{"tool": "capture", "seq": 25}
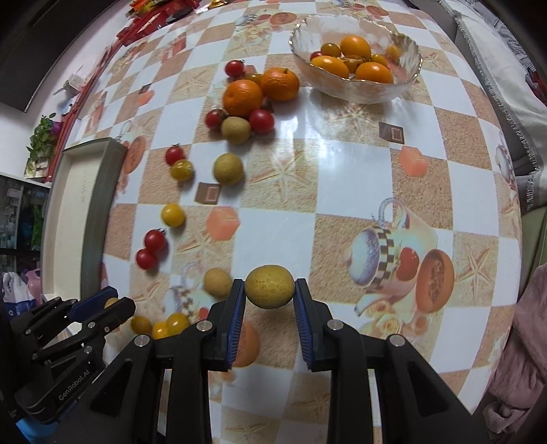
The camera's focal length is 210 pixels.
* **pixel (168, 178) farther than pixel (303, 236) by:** 3.5 cm.
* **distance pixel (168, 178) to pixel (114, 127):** 18.6 cm.
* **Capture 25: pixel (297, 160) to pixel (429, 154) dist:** 12.3 cm.
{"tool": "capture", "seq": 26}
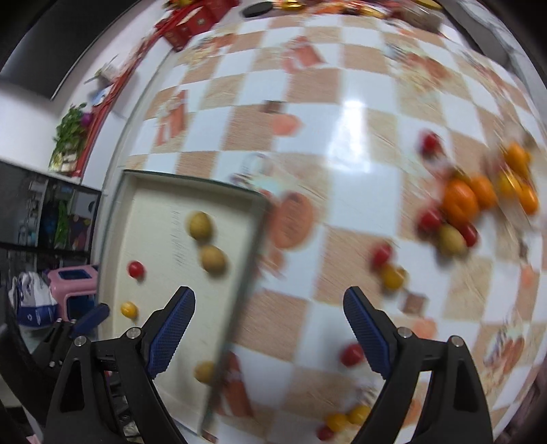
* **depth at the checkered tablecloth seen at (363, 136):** 17.2 cm.
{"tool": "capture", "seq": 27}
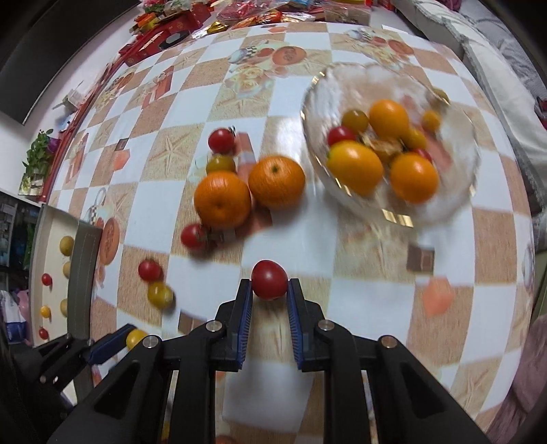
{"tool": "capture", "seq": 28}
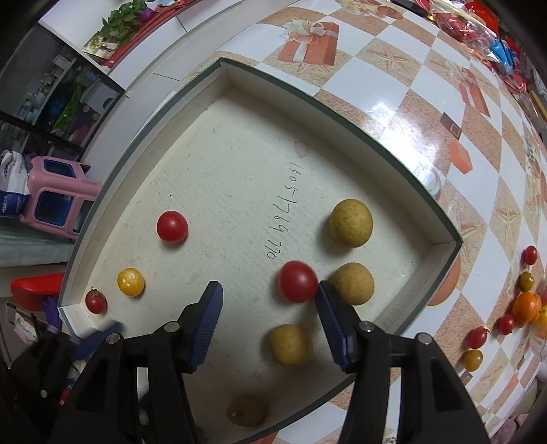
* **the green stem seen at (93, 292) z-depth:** 13.7 cm.
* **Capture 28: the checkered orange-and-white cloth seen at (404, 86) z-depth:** 12.7 cm.
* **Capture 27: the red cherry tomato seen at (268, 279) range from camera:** 11.3 cm.
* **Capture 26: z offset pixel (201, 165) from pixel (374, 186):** 6.0 cm.
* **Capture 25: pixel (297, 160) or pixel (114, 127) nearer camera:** Pixel (297, 160).
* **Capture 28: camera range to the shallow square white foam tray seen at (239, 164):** 13.6 cm.
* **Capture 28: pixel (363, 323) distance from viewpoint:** 7.6 cm.
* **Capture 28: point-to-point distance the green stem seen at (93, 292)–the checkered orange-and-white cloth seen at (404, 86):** 34.1 cm.
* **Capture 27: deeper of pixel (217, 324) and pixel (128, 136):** Pixel (128, 136).
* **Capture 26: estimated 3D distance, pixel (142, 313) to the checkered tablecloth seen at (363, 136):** 32.1 cm.
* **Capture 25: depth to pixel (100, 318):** 11.1 cm.
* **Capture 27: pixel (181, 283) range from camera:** 15.0 cm.
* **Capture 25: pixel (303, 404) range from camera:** 14.1 cm.
